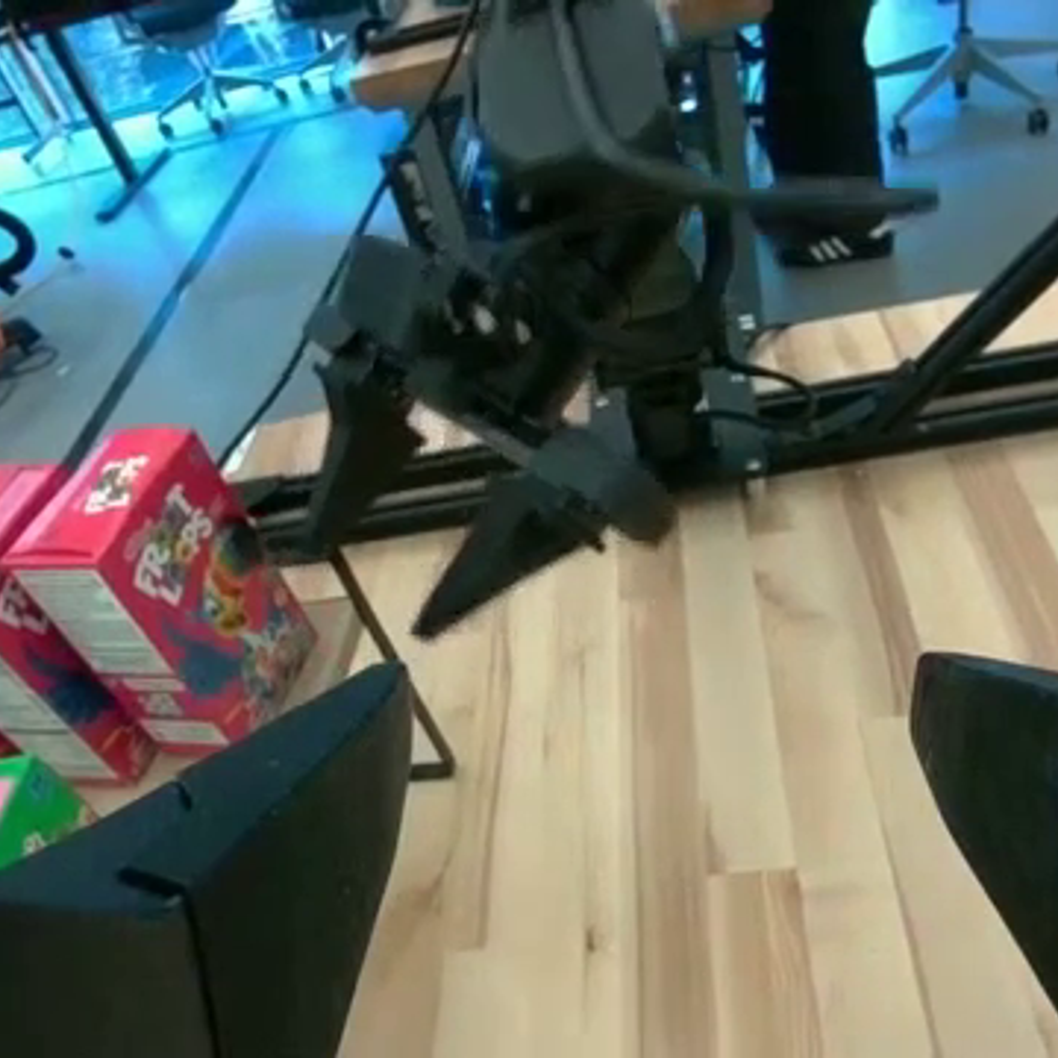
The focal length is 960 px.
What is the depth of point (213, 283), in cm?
333.4
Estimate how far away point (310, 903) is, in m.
0.077
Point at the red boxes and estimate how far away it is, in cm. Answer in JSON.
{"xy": [63, 601], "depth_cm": 33.2}
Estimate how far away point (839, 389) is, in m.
0.707
